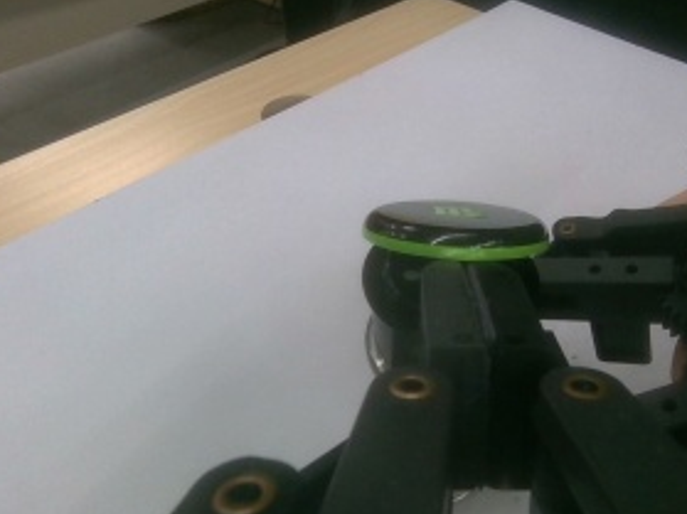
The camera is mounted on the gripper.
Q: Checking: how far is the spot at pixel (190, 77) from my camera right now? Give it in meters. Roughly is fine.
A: That's 1.69 m.
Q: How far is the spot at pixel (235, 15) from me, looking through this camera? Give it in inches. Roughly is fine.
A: Close to 77 in.
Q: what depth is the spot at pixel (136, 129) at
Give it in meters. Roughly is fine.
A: 0.39 m, roughly.
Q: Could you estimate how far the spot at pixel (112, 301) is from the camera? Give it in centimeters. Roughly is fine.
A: Roughly 26 cm.
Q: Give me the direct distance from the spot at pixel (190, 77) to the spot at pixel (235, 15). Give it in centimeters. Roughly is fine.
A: approx 42 cm
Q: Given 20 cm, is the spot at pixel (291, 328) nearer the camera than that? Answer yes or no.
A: No
